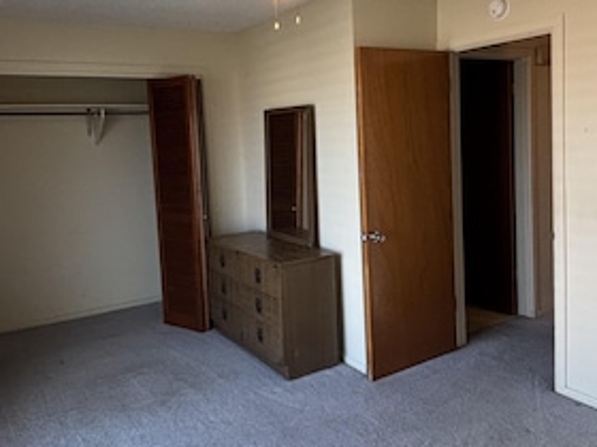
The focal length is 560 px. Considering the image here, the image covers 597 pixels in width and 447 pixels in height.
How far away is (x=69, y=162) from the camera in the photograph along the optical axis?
4.69 m

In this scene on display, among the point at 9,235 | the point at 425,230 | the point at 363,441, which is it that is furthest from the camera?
the point at 9,235

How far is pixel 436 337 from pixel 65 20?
11.2 feet

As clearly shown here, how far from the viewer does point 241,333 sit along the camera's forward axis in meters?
4.07

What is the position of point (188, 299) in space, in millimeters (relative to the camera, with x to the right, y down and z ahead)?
(-861, 570, 4531)

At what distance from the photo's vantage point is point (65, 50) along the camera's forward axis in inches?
159

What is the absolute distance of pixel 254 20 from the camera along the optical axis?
4141mm

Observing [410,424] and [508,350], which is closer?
[410,424]

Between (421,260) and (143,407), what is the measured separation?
1.87 m

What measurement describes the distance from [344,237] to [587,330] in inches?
58.6

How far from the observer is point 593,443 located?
2765 mm

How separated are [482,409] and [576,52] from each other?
1962 mm

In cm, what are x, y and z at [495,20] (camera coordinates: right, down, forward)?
(118, -123, 324)

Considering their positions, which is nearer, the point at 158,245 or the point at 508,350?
the point at 508,350

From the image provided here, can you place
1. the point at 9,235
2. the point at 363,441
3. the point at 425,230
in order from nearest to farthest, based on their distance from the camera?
1. the point at 363,441
2. the point at 425,230
3. the point at 9,235

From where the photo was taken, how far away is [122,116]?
4.84 meters

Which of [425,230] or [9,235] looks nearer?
[425,230]

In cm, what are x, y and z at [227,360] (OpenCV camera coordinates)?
(-48, 90, 391)

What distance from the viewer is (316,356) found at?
372cm

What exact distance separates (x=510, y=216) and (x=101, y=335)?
3.37 m

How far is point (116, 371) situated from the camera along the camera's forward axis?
12.5 ft

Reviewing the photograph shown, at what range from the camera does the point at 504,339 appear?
13.5 ft

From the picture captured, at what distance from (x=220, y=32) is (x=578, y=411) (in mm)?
3689
